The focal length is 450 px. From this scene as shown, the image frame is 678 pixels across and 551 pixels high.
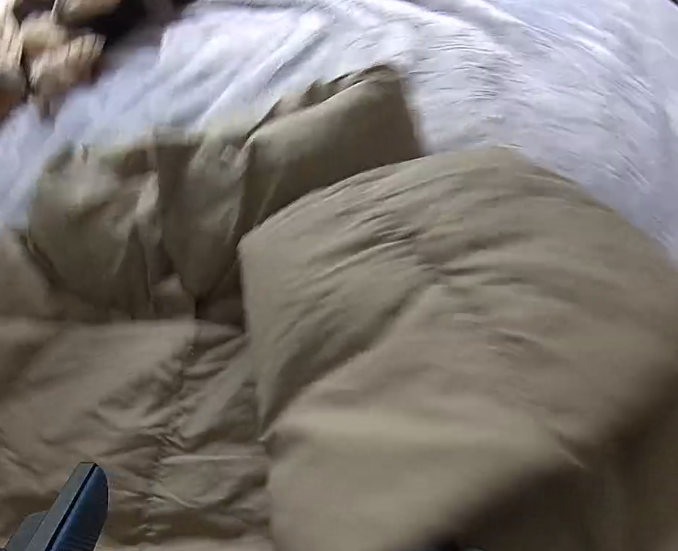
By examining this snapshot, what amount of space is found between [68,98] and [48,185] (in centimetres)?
37.3

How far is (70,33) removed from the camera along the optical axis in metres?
0.53

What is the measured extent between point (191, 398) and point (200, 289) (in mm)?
54

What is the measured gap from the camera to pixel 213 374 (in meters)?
0.17

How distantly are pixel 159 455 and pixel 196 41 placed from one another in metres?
0.52

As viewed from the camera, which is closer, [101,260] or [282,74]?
[101,260]

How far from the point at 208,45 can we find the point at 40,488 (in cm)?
50.3

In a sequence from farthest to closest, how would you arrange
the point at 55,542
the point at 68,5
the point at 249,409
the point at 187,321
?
the point at 68,5 > the point at 187,321 > the point at 249,409 > the point at 55,542

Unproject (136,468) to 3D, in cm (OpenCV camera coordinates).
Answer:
(-7.3, 7.1, 14.3)

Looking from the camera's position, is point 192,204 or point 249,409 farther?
point 192,204

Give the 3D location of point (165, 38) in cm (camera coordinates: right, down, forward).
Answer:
(-21.2, -33.9, 53.0)

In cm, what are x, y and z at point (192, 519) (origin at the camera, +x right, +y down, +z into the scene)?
(-4.7, 8.3, 13.1)

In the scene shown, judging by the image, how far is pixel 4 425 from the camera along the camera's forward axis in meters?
0.16

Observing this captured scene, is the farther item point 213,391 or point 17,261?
point 17,261

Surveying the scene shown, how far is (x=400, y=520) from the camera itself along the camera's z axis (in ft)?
0.26

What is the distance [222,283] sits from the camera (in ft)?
0.64

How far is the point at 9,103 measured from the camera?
0.54m

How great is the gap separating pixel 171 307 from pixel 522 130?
244 mm

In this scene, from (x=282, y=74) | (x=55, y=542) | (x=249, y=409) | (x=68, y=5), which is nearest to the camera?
(x=55, y=542)

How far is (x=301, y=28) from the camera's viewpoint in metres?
0.45

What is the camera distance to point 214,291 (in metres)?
0.20

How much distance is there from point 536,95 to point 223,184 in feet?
0.81

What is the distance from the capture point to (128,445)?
0.15 metres
